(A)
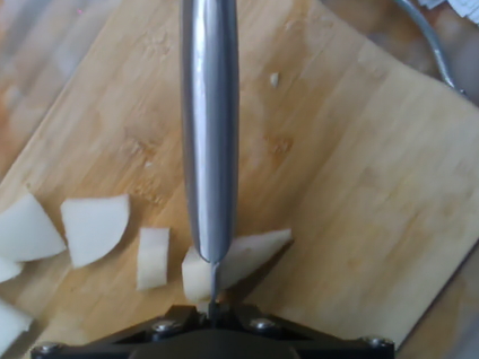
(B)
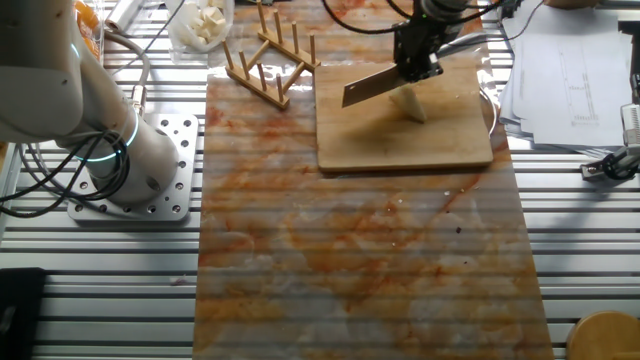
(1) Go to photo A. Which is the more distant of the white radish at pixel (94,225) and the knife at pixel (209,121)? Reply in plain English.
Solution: I think the white radish.
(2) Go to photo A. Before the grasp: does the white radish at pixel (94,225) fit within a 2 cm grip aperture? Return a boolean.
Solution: False
